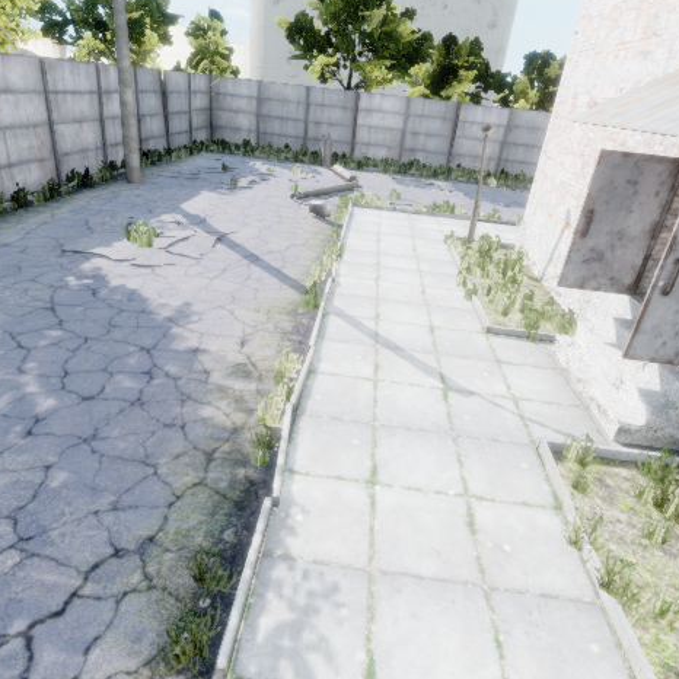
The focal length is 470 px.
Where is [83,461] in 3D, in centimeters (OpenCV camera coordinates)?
(-268, 125, 498)

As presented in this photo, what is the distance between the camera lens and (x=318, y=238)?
12.7 m

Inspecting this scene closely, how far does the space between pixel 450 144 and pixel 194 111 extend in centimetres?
1469

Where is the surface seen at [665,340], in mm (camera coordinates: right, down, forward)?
(3810, -16, 5484)

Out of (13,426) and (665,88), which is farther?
(665,88)

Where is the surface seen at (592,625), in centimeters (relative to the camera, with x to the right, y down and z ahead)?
(209, 234, 404)

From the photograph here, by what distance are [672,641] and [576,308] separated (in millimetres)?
6601

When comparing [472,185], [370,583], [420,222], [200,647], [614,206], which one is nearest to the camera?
[200,647]

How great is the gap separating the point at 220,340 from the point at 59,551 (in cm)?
380

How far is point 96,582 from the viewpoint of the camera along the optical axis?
3.91 meters

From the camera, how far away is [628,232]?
7.15 metres

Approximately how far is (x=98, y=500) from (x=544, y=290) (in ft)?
32.4

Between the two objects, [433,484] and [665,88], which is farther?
[665,88]

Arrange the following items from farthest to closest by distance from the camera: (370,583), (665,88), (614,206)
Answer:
(614,206) > (665,88) > (370,583)

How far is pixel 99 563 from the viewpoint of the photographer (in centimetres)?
405

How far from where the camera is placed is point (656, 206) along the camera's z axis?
6925 millimetres

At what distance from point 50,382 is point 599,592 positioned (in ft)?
21.3

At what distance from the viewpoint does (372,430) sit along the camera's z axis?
5891 mm

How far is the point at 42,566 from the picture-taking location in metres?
3.98

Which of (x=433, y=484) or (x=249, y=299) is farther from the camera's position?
(x=249, y=299)

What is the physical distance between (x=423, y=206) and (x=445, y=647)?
15890 mm

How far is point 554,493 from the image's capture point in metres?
5.29

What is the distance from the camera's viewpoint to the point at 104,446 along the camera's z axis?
5.19m
